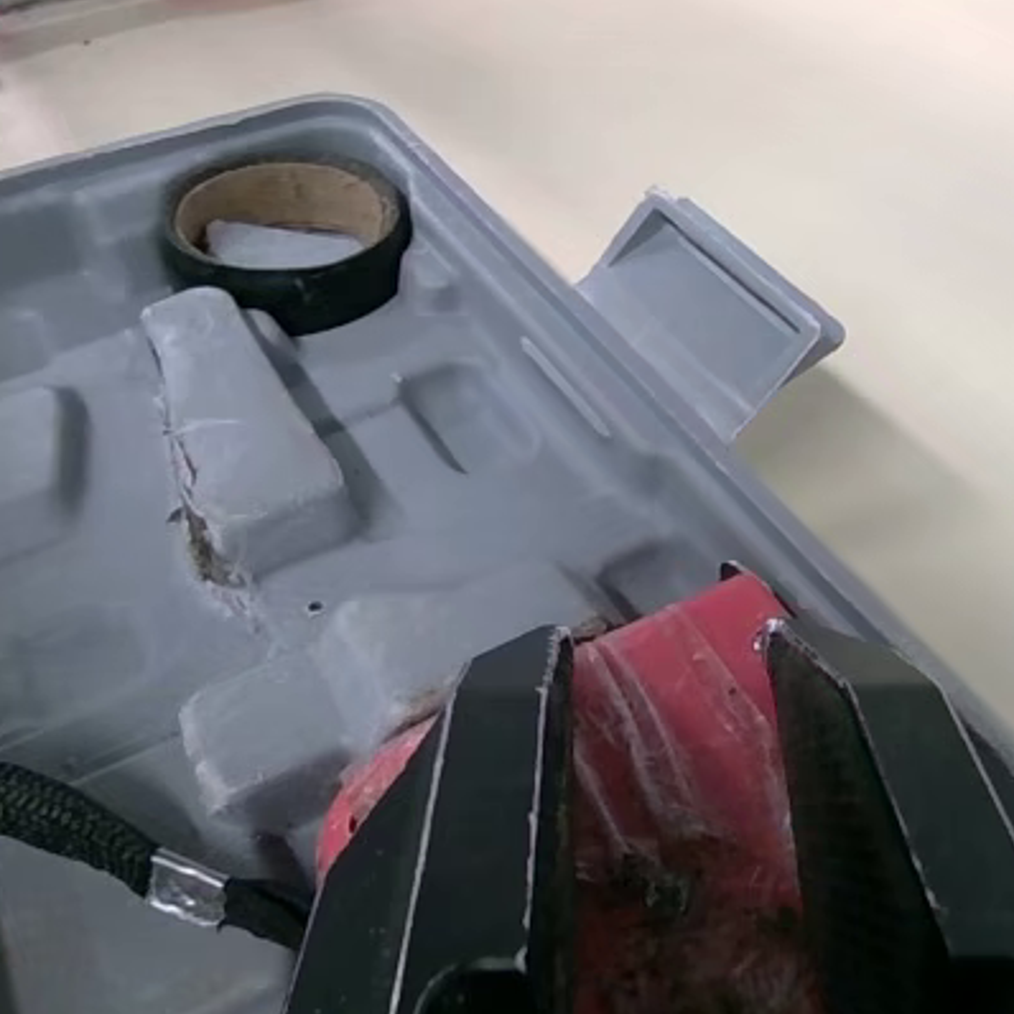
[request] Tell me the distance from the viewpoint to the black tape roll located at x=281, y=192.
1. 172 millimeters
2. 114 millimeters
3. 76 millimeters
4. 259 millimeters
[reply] 1
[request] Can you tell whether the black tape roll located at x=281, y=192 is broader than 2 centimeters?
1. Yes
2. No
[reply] 1
